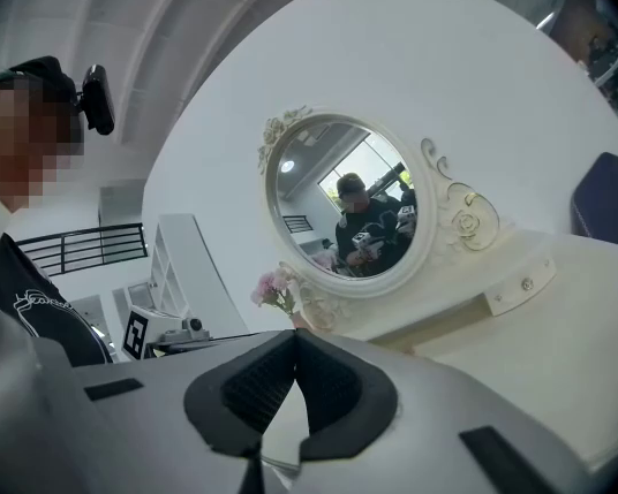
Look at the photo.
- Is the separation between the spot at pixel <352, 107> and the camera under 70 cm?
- Yes.
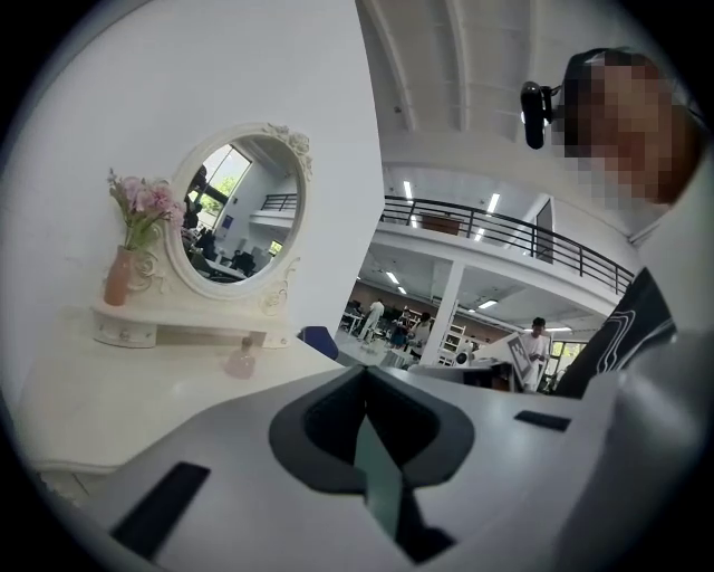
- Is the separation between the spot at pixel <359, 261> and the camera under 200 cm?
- Yes.
